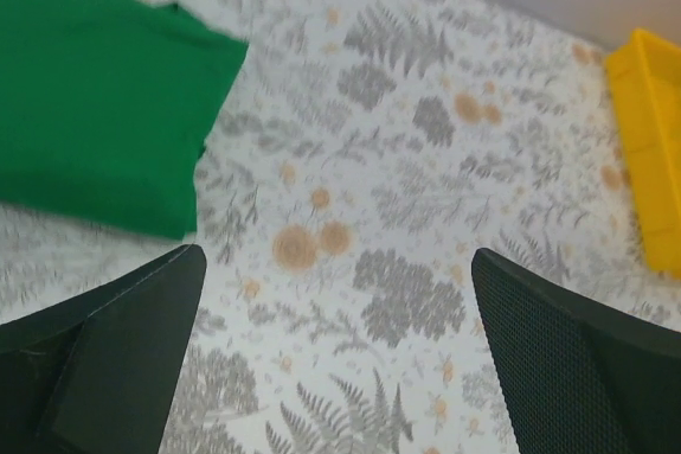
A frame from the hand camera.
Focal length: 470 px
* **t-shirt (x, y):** [75, 126]
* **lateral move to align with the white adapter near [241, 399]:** no white adapter in view
